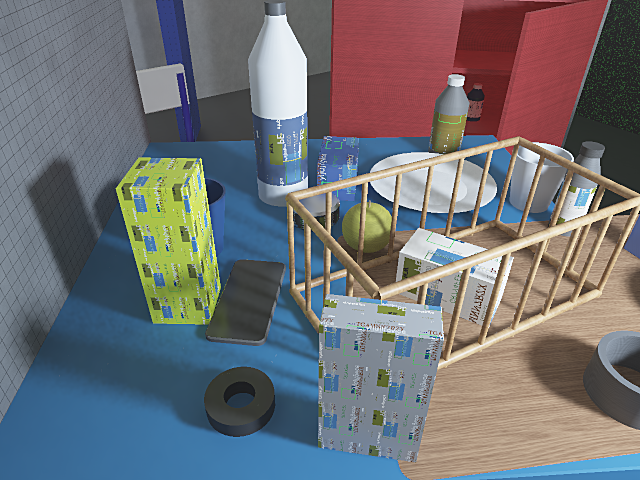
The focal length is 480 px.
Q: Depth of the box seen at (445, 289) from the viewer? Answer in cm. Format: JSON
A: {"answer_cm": 59.3}
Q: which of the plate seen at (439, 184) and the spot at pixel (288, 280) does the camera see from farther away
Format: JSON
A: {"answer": "plate seen at (439, 184)"}
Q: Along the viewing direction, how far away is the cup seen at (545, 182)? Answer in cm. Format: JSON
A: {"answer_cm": 76.3}
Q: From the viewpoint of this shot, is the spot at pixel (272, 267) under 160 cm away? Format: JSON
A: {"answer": true}
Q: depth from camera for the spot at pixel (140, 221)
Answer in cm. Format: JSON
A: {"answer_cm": 50.3}
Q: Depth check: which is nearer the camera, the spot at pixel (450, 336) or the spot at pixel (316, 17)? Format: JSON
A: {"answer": "spot at pixel (450, 336)"}
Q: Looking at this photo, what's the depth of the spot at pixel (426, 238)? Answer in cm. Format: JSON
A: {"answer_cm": 62.4}
